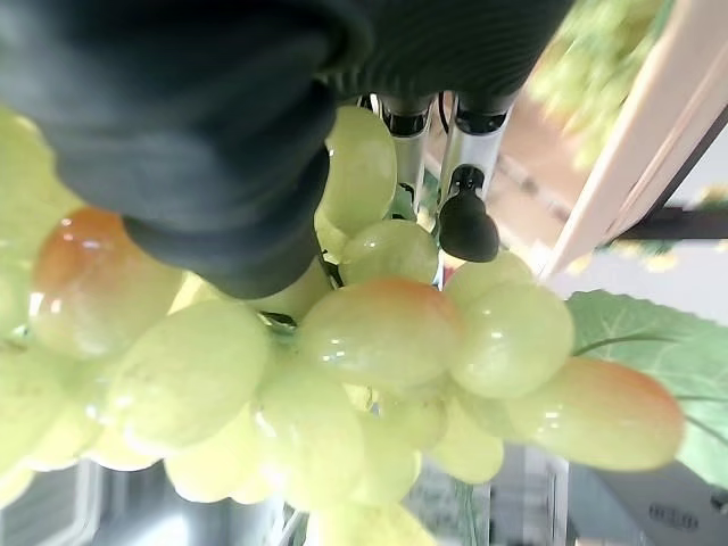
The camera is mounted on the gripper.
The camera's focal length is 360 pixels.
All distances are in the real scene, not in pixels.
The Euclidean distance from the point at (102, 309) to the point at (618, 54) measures 40.5 centimeters.
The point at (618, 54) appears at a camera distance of 29.5 centimeters.
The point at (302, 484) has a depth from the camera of 9.4 centimeters.
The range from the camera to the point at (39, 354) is 8.4 centimeters.
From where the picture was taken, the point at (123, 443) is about 9.0 centimeters away.
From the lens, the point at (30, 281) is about 8.4 centimeters away.
